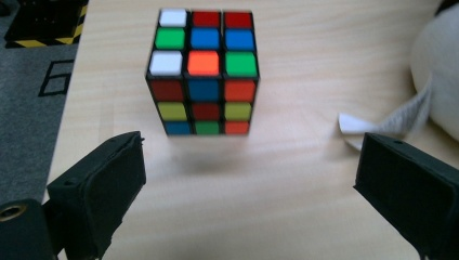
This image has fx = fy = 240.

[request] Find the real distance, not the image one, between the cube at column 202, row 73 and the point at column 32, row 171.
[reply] ~95.5cm
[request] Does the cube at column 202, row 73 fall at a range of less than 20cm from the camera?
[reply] Yes
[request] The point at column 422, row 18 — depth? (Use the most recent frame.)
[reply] ~24.7cm
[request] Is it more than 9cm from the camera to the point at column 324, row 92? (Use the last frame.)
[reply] Yes
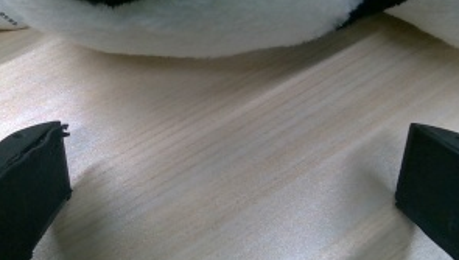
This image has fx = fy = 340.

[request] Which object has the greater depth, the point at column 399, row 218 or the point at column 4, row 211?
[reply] The point at column 399, row 218
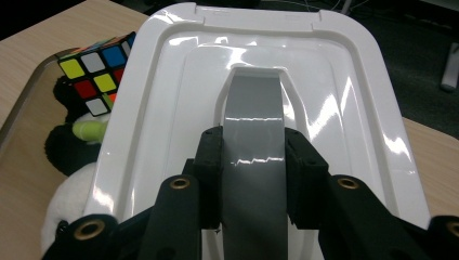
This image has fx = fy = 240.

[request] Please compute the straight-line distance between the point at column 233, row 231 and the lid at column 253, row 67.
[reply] ~11.5cm
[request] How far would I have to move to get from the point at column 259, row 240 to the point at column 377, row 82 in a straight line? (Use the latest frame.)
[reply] ~13.8cm
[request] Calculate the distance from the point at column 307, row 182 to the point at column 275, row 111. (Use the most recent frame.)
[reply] ~3.1cm
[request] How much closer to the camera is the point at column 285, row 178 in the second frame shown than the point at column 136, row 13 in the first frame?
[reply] 13.2cm
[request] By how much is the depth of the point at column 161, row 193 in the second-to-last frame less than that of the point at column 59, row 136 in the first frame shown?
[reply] 6.1cm
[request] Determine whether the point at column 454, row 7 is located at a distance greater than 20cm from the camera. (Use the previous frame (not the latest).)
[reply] No
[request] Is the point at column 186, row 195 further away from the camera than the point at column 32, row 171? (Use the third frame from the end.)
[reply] No
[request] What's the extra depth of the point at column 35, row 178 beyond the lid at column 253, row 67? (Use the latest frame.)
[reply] ~13.0cm
